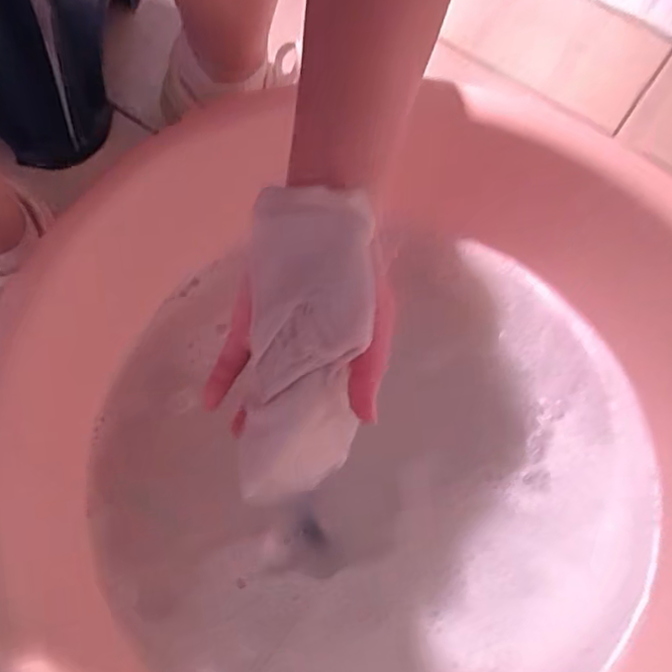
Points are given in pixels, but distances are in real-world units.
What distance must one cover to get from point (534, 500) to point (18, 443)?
388 mm

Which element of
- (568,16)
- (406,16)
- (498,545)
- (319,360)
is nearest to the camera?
(319,360)

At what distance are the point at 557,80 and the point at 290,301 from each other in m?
0.573

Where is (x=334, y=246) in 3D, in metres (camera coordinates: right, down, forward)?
(-0.003, -0.042, 0.298)

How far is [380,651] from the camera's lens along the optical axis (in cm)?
38.9

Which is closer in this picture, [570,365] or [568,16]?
[570,365]

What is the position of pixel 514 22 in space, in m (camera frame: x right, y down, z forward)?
(0.197, -0.352, 0.769)

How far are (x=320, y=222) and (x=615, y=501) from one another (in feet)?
1.078

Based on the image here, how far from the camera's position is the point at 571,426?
19.01 inches

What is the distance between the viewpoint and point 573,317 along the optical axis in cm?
53.0

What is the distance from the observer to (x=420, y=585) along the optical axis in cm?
41.8

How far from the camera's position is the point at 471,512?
0.450 metres

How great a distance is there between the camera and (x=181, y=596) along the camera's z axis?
37.8cm

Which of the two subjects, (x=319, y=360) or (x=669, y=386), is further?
(x=669, y=386)

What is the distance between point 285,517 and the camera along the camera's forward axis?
0.422 meters

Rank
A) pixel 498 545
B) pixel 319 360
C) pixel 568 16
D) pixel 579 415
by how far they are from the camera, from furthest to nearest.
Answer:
1. pixel 568 16
2. pixel 579 415
3. pixel 498 545
4. pixel 319 360

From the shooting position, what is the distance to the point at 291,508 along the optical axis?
1.402 ft

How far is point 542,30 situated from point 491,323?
0.425 meters

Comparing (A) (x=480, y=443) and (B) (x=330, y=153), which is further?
(A) (x=480, y=443)

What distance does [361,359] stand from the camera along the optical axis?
0.993 feet

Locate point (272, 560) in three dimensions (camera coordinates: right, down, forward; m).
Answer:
(-0.048, 0.173, 0.405)

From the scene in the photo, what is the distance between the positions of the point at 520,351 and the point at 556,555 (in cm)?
17.2

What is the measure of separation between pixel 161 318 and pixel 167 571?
217 mm
